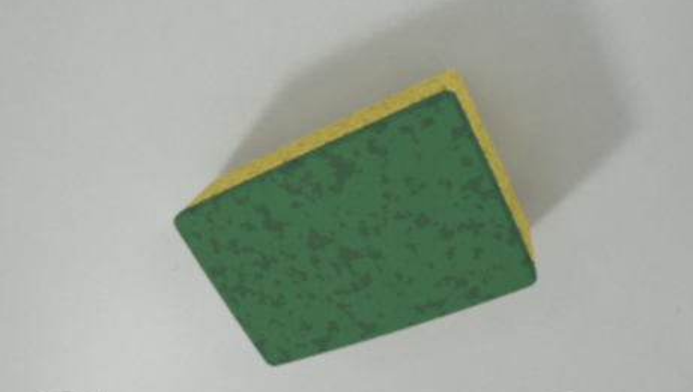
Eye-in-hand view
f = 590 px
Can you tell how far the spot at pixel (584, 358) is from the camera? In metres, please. 0.199
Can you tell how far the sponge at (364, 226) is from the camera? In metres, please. 0.158
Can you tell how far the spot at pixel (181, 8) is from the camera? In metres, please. 0.177
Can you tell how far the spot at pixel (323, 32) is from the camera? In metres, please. 0.171
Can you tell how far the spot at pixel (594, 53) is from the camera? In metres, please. 0.156
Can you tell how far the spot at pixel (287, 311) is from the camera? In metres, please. 0.176
